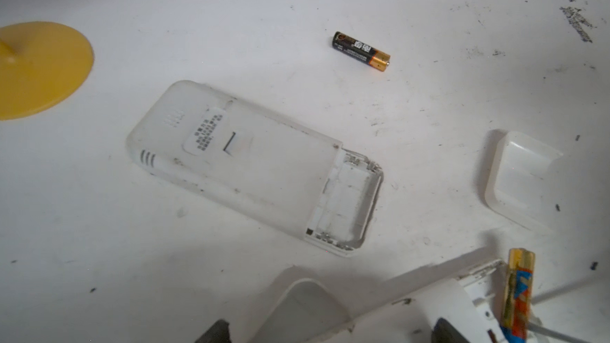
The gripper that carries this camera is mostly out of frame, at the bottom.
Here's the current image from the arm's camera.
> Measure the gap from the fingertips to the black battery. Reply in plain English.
From the end effector fingertips to the black battery it is 17.0 cm.
